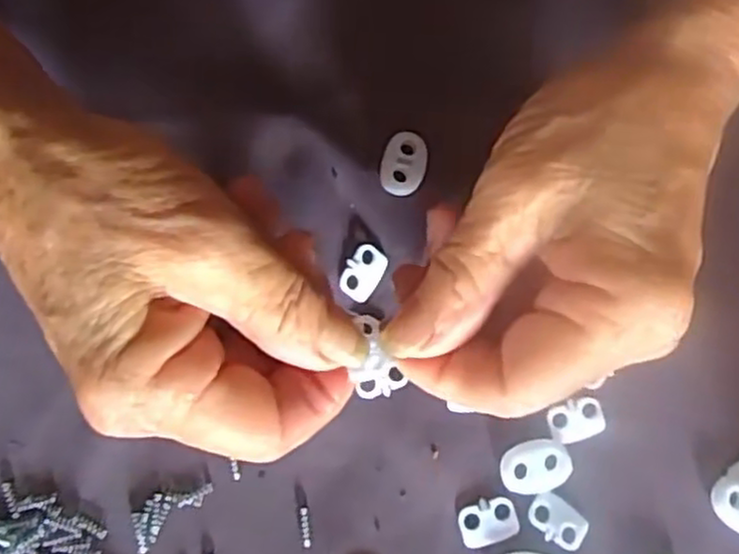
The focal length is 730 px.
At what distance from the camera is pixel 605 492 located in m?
0.245

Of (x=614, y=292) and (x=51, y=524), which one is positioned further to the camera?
(x=51, y=524)

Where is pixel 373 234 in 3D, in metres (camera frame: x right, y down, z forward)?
(0.001, -0.015, 0.253)

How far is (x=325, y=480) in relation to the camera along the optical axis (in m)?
0.240

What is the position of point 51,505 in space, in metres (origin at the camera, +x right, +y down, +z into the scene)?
(-0.101, 0.072, 0.230)

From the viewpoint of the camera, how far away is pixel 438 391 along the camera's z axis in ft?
0.657

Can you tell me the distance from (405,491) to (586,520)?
0.189ft

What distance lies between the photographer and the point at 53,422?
0.768 ft

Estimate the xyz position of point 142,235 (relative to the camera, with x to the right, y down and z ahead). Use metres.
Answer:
(-0.053, -0.010, 0.167)

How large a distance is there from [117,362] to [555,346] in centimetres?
10.6

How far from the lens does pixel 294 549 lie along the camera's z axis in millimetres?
235

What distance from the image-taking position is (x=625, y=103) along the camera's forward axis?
0.186m

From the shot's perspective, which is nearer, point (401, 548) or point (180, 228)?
point (180, 228)

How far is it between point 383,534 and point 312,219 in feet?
0.343

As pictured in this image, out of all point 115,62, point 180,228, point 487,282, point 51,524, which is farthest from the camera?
point 115,62

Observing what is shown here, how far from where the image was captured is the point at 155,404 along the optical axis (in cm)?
17.3

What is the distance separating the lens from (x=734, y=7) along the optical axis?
7.83 inches

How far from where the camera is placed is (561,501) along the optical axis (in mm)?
242

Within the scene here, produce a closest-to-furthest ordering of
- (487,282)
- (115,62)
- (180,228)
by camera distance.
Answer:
(180,228) → (487,282) → (115,62)

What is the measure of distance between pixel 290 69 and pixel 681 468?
0.190 meters

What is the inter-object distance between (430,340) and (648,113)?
8.0 cm

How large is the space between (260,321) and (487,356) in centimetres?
6.1

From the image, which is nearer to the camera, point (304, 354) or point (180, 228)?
point (180, 228)
